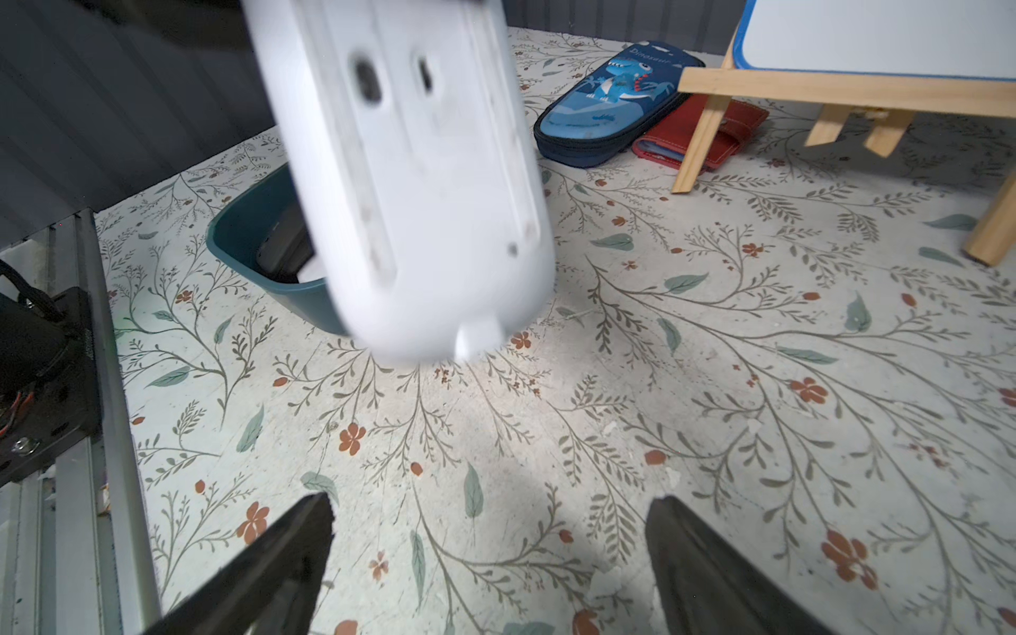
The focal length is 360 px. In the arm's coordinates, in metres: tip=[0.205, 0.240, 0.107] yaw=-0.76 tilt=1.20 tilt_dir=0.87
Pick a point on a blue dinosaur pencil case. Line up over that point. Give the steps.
Blue dinosaur pencil case: at (626, 96)
Spot straight below the gripper: (523, 574)
Offset right in the image ≈ 0.125 m
Offset up in the image ≈ 0.365 m
Image right, in the arm's axes = (cos(yaw), sin(yaw)) = (cos(-0.76), sin(-0.76)) = (0.725, -0.689)
Image up, in the arm's axes = (-sin(yaw), cos(yaw)) = (0.689, 0.725)
Move = offset right × image right + offset up × image up = 0.125 × (0.725, -0.689) + 0.365 × (0.689, 0.725) = (0.342, 0.178) m
Target = tip + move = (0.205, 0.240) + (0.342, 0.178) = (0.547, 0.418) m
Distance to move = √(0.342² + 0.178²) = 0.386 m
Already lined up (within 0.02 m)? 0.386 ≥ 0.02, so no
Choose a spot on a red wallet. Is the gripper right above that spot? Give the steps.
Red wallet: at (661, 146)
Spot straight below the gripper: (523, 574)
Offset right in the image ≈ 0.147 m
Offset up in the image ≈ 0.308 m
Image right, in the arm's axes = (cos(yaw), sin(yaw)) = (cos(-0.76), sin(-0.76)) = (0.725, -0.689)
Image up, in the arm's axes = (-sin(yaw), cos(yaw)) = (0.689, 0.725)
Move = offset right × image right + offset up × image up = 0.147 × (0.725, -0.689) + 0.308 × (0.689, 0.725) = (0.319, 0.122) m
Target = tip + move = (0.205, 0.240) + (0.319, 0.122) = (0.524, 0.362) m
Distance to move = √(0.319² + 0.122²) = 0.342 m
Lined up (within 0.02 m)? 0.342 ≥ 0.02, so no
